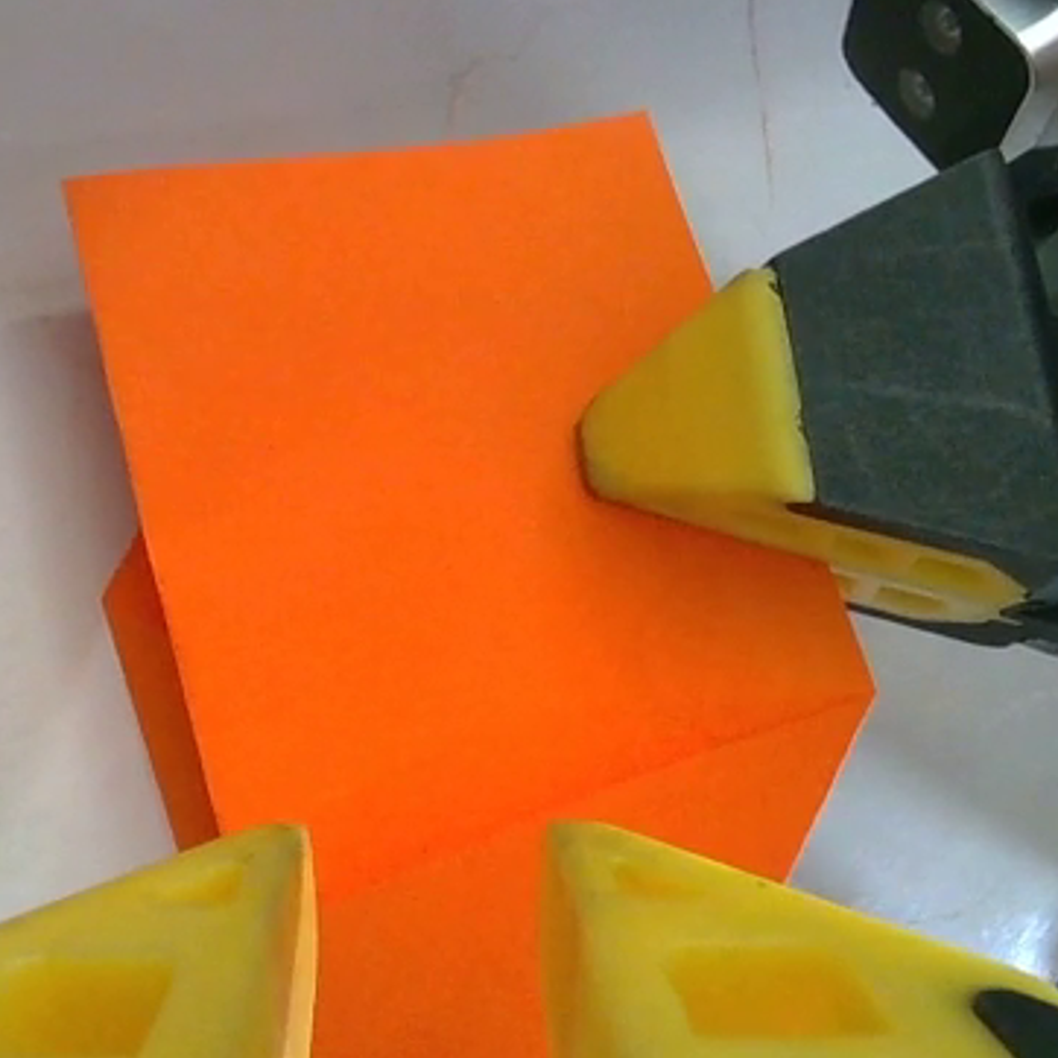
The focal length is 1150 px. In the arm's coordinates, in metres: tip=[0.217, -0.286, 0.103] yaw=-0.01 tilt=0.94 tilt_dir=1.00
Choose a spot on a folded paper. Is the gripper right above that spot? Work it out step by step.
Folded paper: at (407, 515)
Going straight down, the gripper lands at: (56, 856)
Error right in the image ~ 0.037 m
Error up in the image ~ 0.047 m
Image right, in the arm's axes = (cos(yaw), sin(yaw)) = (cos(-0.01), sin(-0.01)) = (1.000, -0.010)
Image up, in the arm's axes = (-sin(yaw), cos(yaw)) = (0.010, 1.000)
Move = error right * image right + error up * image up = 0.037 * (1.000, -0.010) + 0.047 * (0.010, 1.000) = (0.037, 0.047) m
Target = tip + move = (0.217, -0.286) + (0.037, 0.047) = (0.254, -0.239) m
Distance to move = sqrt(0.037**2 + 0.047**2) = 0.060 m
Lined up (within 0.02 m)? 0.060 >= 0.02, so no
